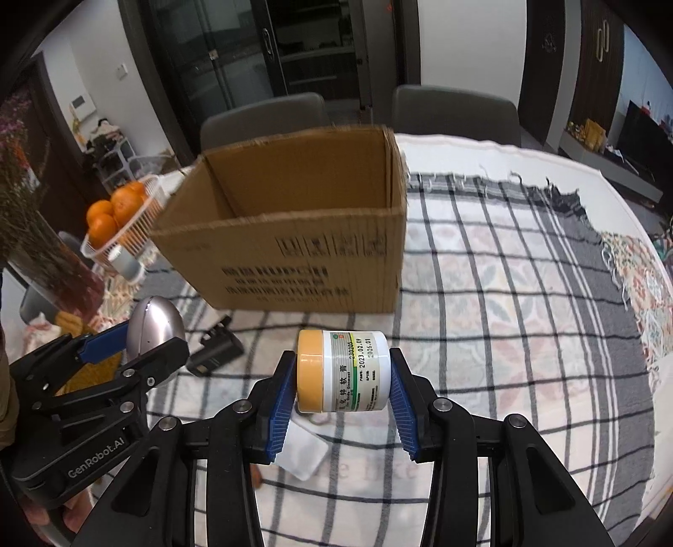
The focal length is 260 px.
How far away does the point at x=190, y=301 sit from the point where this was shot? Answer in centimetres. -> 33.3 cm
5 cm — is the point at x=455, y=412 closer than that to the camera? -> No
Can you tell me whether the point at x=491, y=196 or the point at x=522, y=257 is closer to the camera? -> The point at x=522, y=257
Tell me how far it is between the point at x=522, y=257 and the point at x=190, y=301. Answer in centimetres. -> 48.6 cm
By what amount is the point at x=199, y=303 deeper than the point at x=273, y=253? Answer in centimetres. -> 12.7 cm
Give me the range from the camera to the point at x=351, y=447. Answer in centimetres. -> 21.6 cm
